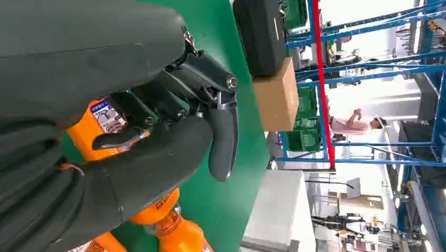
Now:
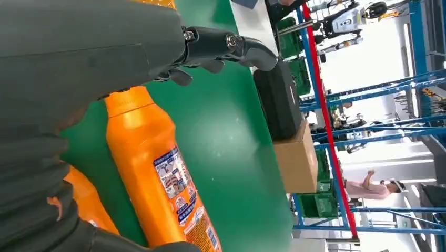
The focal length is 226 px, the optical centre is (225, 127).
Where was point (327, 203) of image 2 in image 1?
[311, 138]
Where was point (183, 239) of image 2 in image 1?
hidden
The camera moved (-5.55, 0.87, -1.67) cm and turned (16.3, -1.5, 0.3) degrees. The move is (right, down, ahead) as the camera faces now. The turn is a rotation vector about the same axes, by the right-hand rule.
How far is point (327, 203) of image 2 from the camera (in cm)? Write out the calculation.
Match in image 1: (311, 138)
Lens distortion: small
Corrected for the turn = (311, 138) rotated by (-16.3, 1.5, -0.3) degrees = (323, 205)
Disparity in x = 323 - 327 = -4 px, too small to triangulate
Depth ≈ 263.2 cm
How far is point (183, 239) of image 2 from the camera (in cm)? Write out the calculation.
Match in image 1: hidden, so can't triangulate
Depth ≈ 25.9 cm
